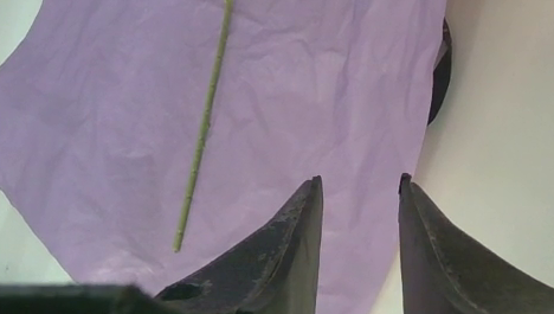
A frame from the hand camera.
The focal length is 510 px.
- How far is the stem @ <214, 71> from where the picture was taken? I need it in centimetres.
= 46.3
- How far is the purple sheet @ <356, 24> from where the picture was taken? I need it in centimetres.
= 36.6
- How far is pixel <12, 50> from where the picture was taken? I need it in centimetres.
= 66.9
- How far is pixel <427, 10> from where the picture was taken? I need it in centimetres.
= 29.2
- How far is pixel <482, 288> from where the picture was taken? I need it in centimetres.
= 7.1
- How far is pixel <226, 222> from where the picture was taken? I need it in centimetres.
= 42.1
- Between pixel <42, 263> and pixel <114, 245>, what's closest to the camera?
= pixel <114, 245>
- Pixel <172, 36> is how far from the camera? I need it in centimetres.
= 50.8
